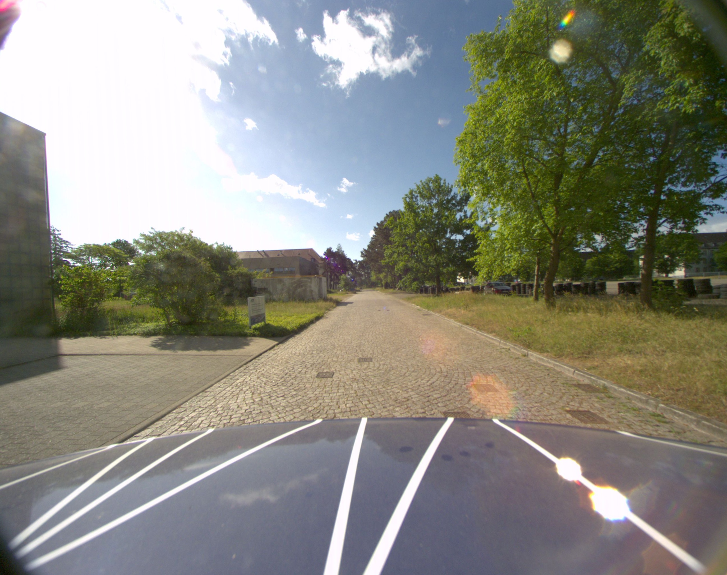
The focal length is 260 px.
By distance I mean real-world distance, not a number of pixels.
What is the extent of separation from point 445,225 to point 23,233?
26172 millimetres

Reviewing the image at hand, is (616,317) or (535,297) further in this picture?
(535,297)

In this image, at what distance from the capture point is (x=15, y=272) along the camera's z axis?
497 inches

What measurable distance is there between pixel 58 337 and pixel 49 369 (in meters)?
4.45

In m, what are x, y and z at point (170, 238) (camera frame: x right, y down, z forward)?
(-16.57, -4.38, 21.80)

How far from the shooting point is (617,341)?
541 cm

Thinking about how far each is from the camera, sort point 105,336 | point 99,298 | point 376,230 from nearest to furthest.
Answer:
point 105,336 < point 99,298 < point 376,230

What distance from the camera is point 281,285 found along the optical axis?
76.0ft

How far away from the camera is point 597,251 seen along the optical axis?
10.9 metres

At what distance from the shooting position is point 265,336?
8.32m

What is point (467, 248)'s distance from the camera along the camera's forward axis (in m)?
23.0

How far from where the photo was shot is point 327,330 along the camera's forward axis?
10.4 meters

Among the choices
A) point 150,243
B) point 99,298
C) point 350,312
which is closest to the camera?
point 99,298

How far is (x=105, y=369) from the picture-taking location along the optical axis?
18.1 feet

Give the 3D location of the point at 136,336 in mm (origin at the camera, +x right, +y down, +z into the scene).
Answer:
(-7492, 1515, 8373)

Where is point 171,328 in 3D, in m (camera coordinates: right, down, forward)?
(-7.35, 1.46, 9.69)

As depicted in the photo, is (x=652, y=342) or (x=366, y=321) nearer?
(x=652, y=342)

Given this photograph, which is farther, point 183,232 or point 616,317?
point 183,232

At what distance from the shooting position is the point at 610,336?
18.7 ft

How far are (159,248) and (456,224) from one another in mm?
26259

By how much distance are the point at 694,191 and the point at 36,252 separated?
2843 cm

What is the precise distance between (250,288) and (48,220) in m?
12.1

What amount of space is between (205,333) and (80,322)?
439 centimetres
